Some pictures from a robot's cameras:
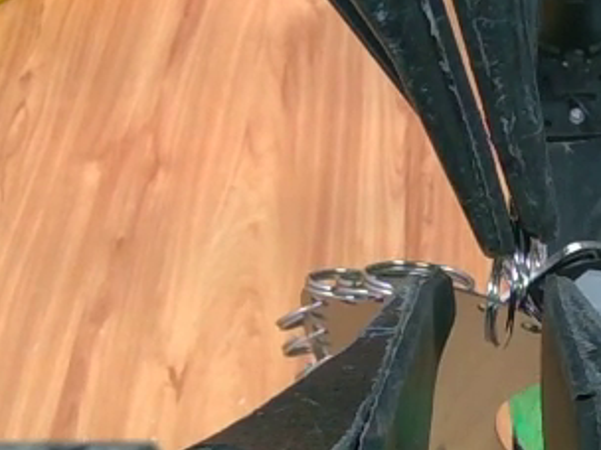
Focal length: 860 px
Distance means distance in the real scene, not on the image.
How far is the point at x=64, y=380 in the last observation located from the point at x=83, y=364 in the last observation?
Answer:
1.4 centimetres.
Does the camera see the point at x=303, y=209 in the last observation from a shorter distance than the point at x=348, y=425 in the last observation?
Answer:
No.
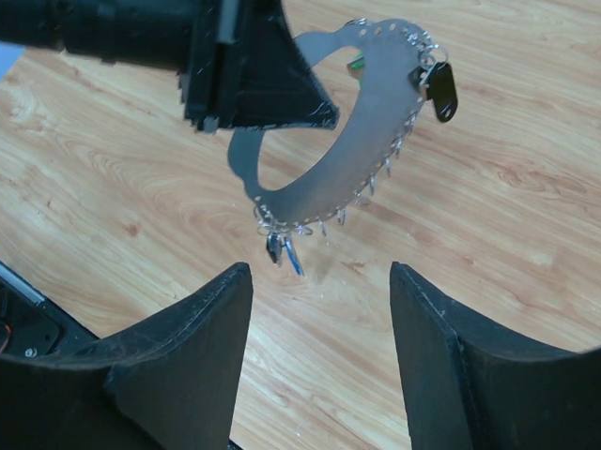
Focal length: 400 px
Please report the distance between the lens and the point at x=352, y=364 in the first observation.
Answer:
10.4 centimetres.
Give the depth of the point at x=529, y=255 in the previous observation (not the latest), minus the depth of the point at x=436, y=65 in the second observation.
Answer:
-11.6 centimetres.
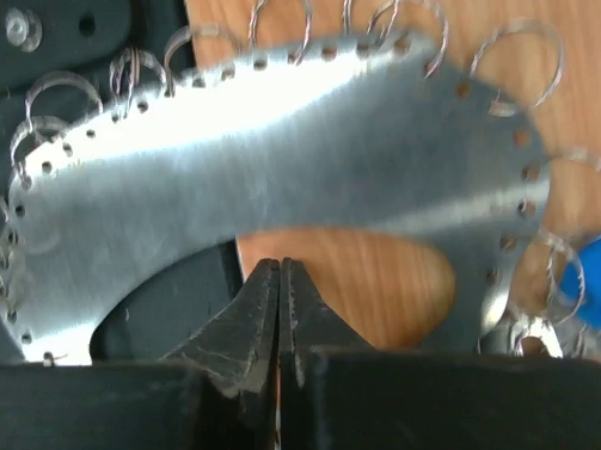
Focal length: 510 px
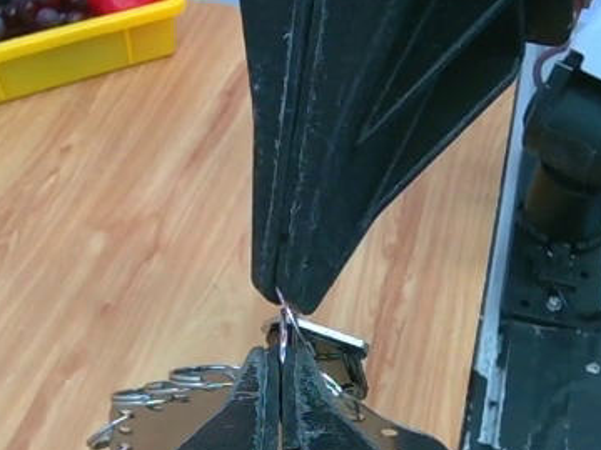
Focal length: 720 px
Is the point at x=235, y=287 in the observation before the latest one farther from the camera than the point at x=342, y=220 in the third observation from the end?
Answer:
No.
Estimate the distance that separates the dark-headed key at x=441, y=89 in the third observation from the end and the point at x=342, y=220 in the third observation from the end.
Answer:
18.5 centimetres.
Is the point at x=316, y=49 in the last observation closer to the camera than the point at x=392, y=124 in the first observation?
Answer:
Yes.
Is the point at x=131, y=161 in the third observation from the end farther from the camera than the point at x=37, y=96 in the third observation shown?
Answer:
Yes.
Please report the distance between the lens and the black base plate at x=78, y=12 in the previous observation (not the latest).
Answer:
15.4 centimetres.
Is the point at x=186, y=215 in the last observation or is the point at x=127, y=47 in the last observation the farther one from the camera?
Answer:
The point at x=127, y=47 in the last observation.
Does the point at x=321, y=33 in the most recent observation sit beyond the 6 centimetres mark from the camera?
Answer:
Yes.
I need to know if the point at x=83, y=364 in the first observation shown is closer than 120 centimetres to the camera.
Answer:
Yes.
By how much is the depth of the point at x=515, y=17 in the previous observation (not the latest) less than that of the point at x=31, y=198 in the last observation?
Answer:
45.7 centimetres.
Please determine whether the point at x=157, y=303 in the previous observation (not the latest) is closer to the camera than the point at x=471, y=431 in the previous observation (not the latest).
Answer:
No.
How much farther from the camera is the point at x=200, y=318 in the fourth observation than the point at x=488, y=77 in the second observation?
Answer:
7.4 centimetres.
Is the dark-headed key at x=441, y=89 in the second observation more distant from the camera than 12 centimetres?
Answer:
Yes.
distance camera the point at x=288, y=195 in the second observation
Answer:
30.4 centimetres.
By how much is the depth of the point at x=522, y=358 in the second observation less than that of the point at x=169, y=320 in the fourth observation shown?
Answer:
45.1 centimetres.
